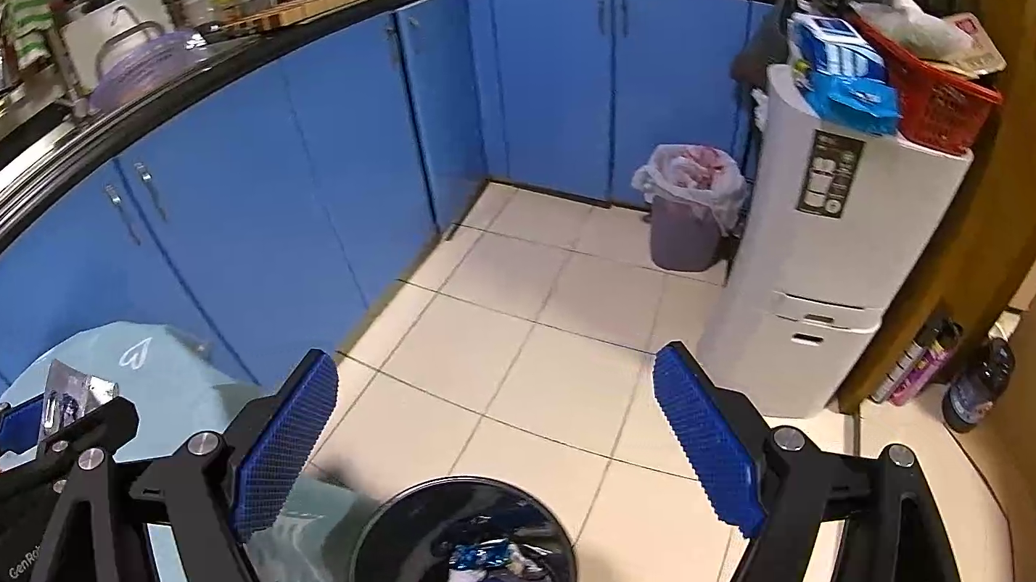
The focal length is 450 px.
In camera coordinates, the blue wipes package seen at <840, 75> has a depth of 40 cm.
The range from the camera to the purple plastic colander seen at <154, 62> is 61 cm.
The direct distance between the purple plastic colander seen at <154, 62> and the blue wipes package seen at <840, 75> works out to 109 cm.
